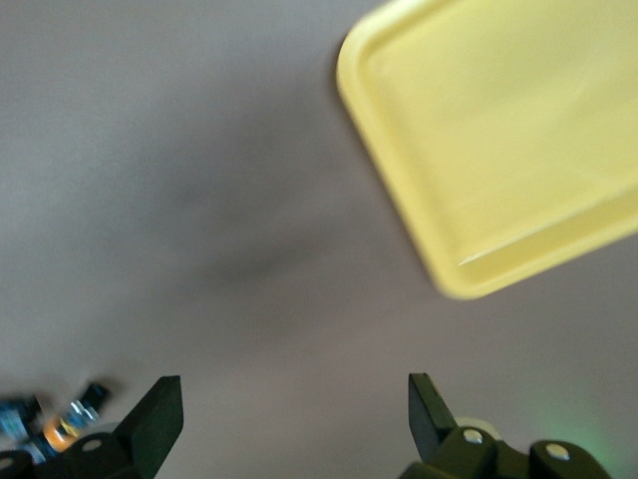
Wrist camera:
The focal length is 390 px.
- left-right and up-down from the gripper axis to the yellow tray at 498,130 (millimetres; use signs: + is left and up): -162, 134
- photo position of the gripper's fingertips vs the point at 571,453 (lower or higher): higher
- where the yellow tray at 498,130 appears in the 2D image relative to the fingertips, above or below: above
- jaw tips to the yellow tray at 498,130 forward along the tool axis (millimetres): 175
